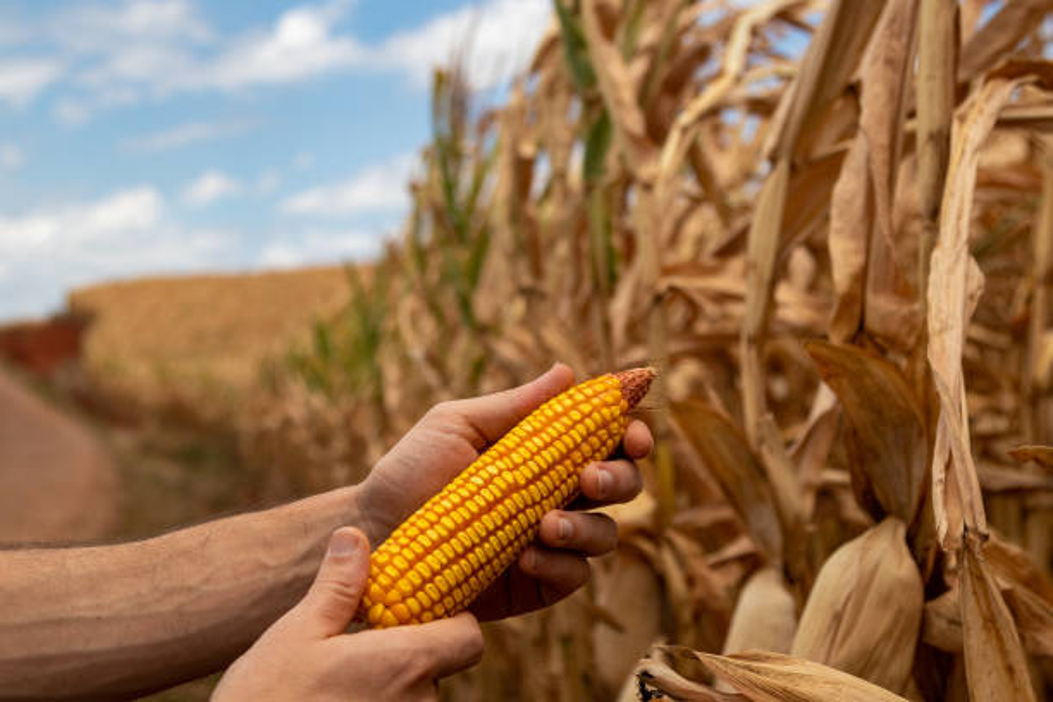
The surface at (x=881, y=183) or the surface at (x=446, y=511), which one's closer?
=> surface at (x=446, y=511)
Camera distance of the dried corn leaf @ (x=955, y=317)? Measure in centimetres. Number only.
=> 93.5
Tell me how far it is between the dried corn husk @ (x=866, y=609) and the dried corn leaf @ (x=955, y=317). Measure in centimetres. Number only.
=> 20.1
